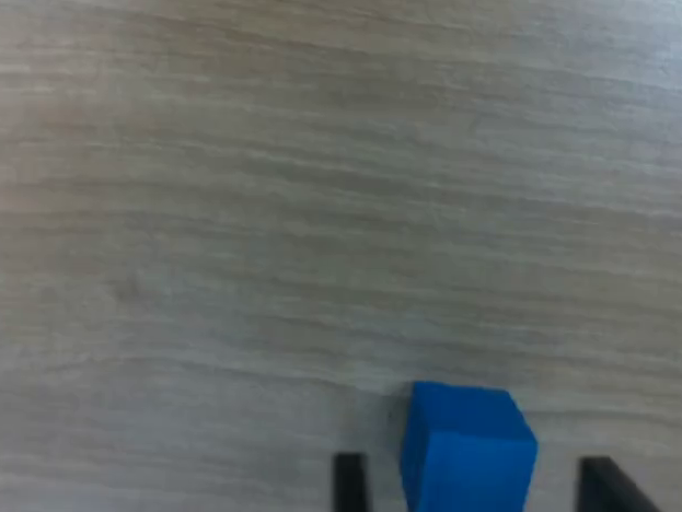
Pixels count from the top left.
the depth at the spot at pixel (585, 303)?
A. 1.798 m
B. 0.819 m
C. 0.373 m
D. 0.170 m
D
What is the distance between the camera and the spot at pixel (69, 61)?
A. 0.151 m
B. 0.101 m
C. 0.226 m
A
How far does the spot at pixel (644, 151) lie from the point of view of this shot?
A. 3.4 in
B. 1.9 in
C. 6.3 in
C
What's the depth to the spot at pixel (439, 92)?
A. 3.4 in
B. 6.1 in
B
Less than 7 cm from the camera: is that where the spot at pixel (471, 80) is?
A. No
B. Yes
A
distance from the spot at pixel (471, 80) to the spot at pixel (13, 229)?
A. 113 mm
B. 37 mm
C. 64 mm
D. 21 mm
A
